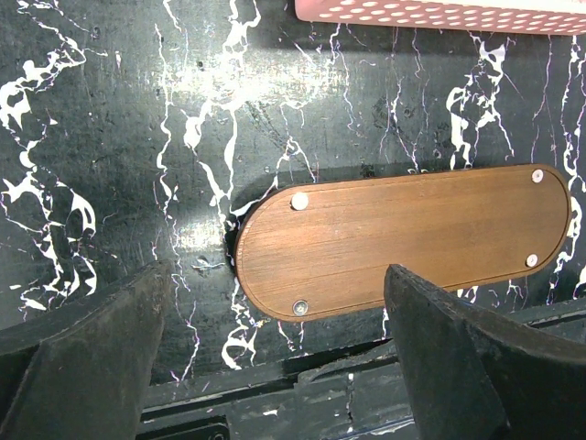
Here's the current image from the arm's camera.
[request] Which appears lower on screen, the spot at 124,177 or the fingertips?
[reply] The fingertips
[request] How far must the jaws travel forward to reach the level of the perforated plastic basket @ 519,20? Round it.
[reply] 21 cm
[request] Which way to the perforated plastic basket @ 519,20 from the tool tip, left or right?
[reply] Right
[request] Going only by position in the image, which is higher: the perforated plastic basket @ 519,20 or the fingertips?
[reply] The perforated plastic basket @ 519,20
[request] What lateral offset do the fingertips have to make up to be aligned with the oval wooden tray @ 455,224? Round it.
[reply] Right 14 cm
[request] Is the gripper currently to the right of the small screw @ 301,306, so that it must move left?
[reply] No
